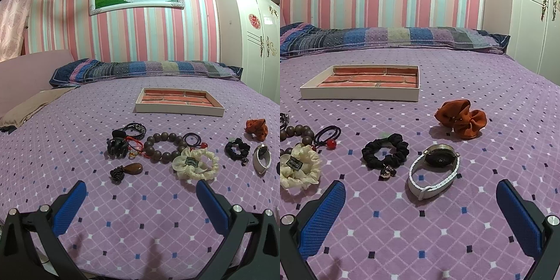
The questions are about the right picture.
What's the camera depth reading for the white-strapped watch at (435,172), in cm? Tell me briefly.
24.6 cm.
Find the distance between the orange scrunchie at (462,118) and the camera. (Unit: cm) Tell me briefly.
Estimated at 28.9 cm.
what is distance of the brick-patterned tray at (360,96) to the camera
(Unit: cm) Tell me briefly.
Close to 43.3 cm.
For a two-finger grasp, how wide is the orange scrunchie at (462,118), in cm? Tell me briefly.
5.4 cm or so.
